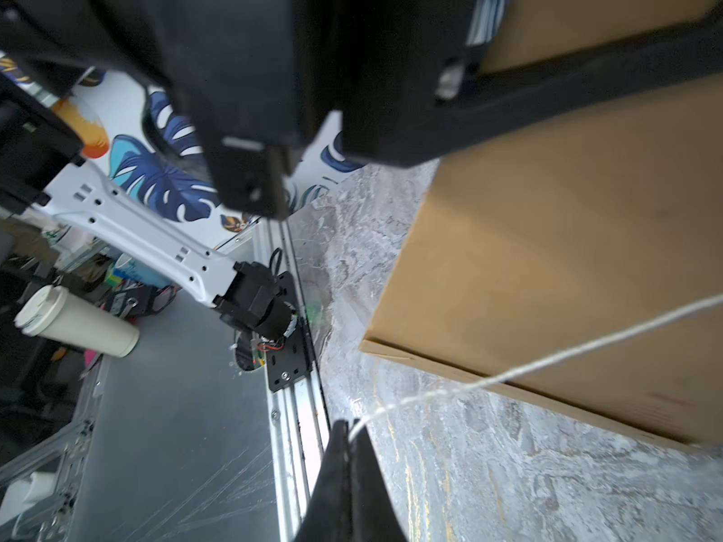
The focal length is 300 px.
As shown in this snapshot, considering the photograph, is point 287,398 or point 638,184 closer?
point 638,184

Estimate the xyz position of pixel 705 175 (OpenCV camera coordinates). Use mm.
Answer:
(89, -23, 82)

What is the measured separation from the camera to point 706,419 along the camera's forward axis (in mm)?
205

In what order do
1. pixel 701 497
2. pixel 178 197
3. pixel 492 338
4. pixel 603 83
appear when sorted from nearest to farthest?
pixel 603 83, pixel 492 338, pixel 701 497, pixel 178 197

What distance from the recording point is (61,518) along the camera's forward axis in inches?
20.29

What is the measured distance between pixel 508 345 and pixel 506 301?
0.146 feet

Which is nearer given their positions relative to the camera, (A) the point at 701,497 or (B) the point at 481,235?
(B) the point at 481,235

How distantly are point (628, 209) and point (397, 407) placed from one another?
1.107ft

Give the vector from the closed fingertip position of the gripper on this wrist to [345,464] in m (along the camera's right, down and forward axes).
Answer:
(-0.001, -0.005, -0.021)

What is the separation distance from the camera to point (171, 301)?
0.701 m

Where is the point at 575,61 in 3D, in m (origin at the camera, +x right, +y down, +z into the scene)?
(0.045, -0.041, 0.065)

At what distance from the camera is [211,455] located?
1.496ft

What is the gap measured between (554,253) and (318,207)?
0.580 metres

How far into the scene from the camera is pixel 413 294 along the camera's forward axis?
0.530 feet

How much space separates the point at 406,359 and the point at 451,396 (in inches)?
6.90

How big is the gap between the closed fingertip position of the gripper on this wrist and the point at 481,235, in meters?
0.081

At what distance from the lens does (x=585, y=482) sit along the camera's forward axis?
28.4cm

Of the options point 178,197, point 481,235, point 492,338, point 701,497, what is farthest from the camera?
point 178,197

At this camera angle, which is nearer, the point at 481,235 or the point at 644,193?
the point at 644,193

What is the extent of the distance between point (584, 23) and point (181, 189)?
0.709 m

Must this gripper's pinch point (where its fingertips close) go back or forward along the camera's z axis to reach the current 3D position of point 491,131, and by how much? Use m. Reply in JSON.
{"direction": "back", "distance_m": 0.027}

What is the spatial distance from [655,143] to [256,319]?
42.0 cm

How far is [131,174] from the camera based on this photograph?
1.874ft

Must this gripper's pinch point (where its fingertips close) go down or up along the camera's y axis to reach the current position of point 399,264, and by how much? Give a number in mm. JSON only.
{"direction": "up", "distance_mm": 52}

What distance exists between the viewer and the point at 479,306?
15.5 cm

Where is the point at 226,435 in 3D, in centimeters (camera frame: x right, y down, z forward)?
(-20.9, 23.6, 46.3)

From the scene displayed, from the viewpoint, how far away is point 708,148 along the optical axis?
77 millimetres
